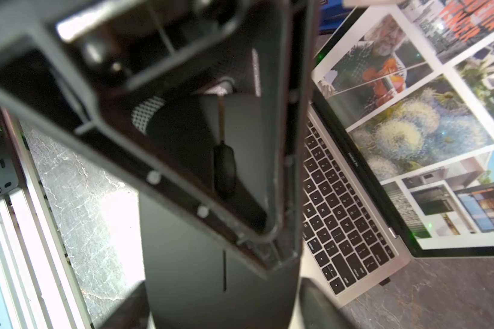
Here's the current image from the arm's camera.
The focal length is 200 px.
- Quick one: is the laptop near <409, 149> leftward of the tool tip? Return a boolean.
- False
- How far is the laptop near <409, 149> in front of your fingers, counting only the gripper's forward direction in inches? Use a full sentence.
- For the fingertips to be even with the laptop near <409, 149>, the arm must advance 6.8 in.
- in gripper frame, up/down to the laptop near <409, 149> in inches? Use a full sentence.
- The vertical component of the laptop near <409, 149>'s offset from the gripper axis, in the wrist image, is 0.2 in up.
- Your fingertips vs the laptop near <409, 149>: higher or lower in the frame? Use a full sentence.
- In the frame, the fingertips appear lower than the laptop near <409, 149>.
